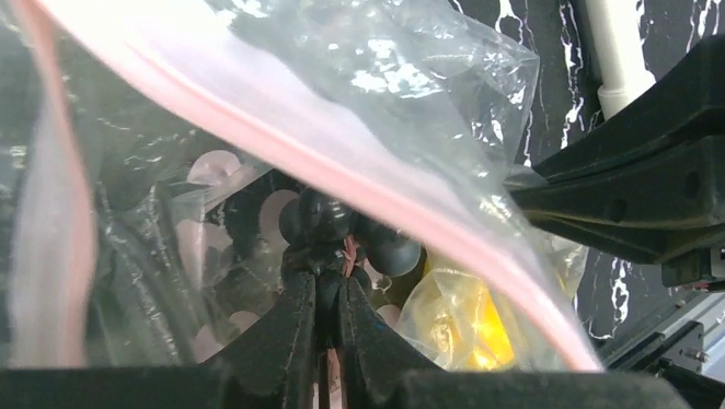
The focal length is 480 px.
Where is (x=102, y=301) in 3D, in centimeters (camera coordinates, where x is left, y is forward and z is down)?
(10.2, 17.7, 3.8)

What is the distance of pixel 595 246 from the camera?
212mm

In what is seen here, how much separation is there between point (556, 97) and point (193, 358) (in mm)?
276

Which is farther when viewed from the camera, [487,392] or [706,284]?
[706,284]

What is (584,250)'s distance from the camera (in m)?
0.35

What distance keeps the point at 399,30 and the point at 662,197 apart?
0.15 meters

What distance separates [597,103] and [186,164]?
0.30 metres

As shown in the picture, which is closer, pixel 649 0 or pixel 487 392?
pixel 487 392

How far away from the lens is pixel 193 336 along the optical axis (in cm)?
19.6

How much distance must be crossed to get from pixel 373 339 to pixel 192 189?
127mm

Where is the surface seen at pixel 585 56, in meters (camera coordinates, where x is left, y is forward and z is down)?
(-0.152, 0.338, -0.101)

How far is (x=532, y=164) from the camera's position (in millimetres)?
318

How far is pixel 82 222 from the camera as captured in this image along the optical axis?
170 mm

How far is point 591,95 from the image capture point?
34.8 centimetres

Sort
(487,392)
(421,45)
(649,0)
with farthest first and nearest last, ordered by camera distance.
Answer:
(649,0)
(421,45)
(487,392)

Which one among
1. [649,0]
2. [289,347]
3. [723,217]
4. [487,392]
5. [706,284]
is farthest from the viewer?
[649,0]

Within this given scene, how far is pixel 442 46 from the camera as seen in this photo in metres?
0.26

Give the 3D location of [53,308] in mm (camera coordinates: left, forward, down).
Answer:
(116, 167, 39)

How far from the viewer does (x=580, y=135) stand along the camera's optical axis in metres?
0.34

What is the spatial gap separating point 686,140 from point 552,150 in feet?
0.63

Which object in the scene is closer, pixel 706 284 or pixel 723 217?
pixel 723 217

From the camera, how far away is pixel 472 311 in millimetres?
232

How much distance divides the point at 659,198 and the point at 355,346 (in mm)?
108
